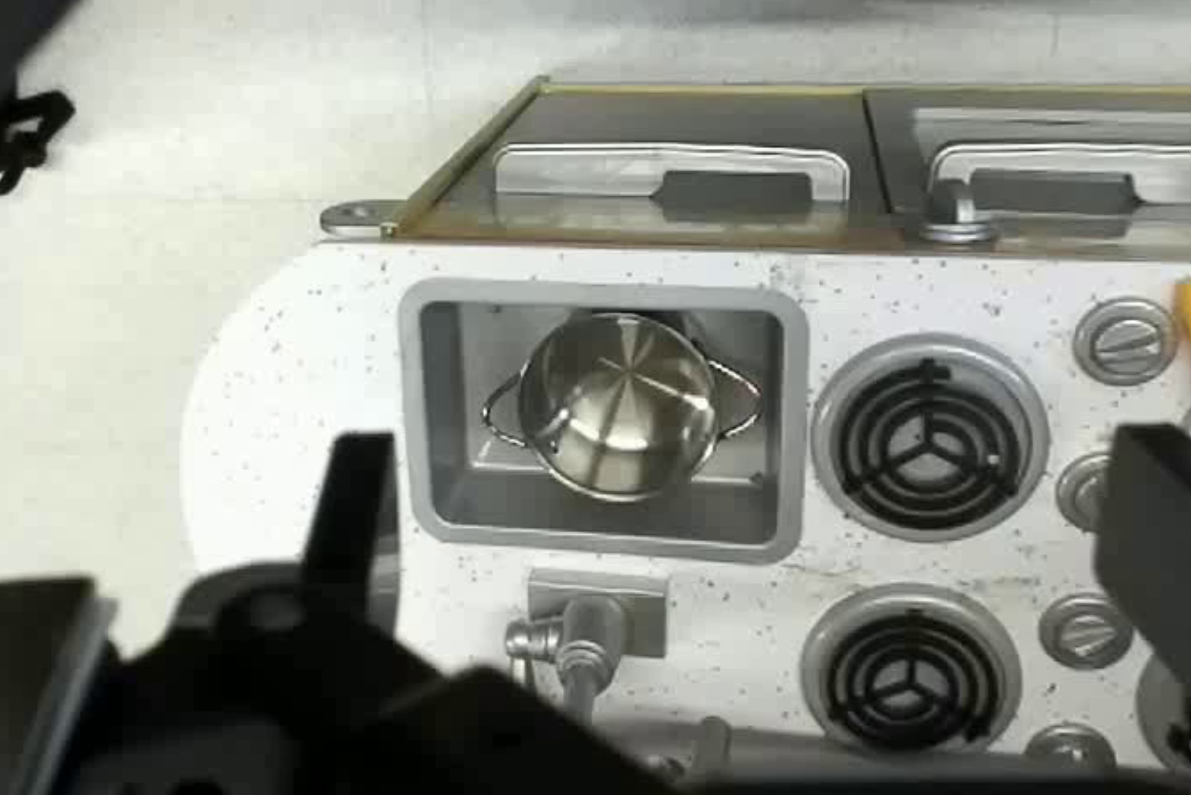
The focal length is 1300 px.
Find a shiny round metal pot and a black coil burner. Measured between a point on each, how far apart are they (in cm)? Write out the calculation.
Shiny round metal pot: at (617, 383), depth ≈ 85.3 cm
Black coil burner: at (918, 698), depth ≈ 83.7 cm
Gap across the image ≈ 27.8 cm
Depth gap = 85.3 - 83.7 = 1.6 cm
Straight-line distance = sqrt(gap across the image^2 + depth gap^2) = sqrt(27.8^2 + 1.6^2) = 27.8 cm
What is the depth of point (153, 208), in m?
1.522
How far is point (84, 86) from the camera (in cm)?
148.6
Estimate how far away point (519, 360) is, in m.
0.869
